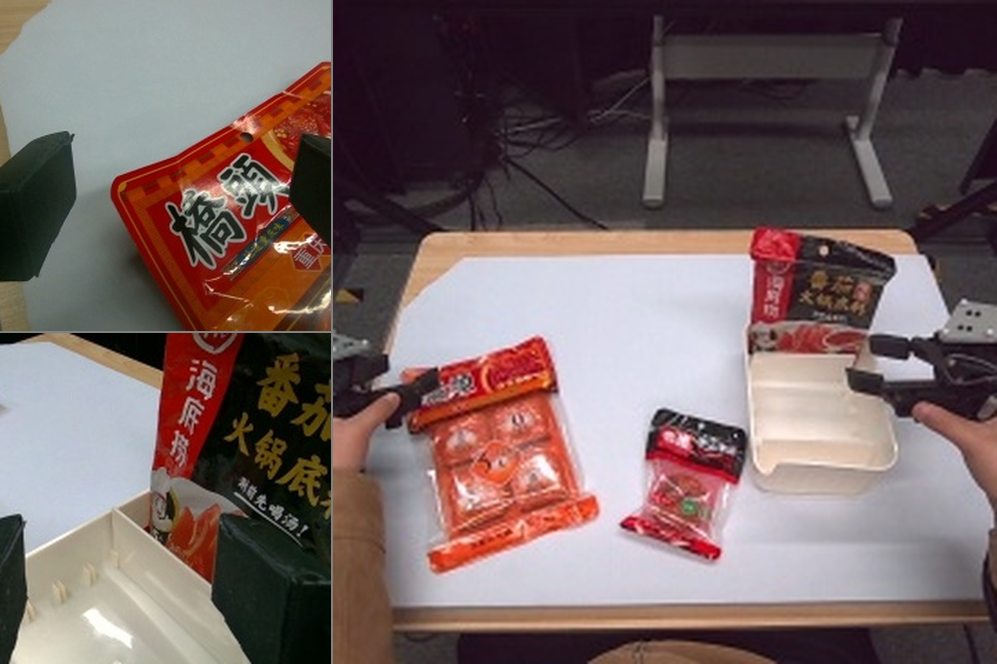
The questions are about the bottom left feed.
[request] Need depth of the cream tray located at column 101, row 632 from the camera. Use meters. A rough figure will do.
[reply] roughly 0.25 m
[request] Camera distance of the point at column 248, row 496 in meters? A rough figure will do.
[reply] roughly 0.19 m
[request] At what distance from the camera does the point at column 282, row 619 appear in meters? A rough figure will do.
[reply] roughly 0.08 m
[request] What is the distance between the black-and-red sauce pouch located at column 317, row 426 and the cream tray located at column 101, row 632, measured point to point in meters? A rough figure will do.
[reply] roughly 0.17 m
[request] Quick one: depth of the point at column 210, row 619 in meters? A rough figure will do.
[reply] roughly 0.23 m
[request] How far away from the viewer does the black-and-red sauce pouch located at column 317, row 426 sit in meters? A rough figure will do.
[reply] roughly 0.16 m
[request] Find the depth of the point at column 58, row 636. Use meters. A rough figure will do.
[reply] roughly 0.24 m
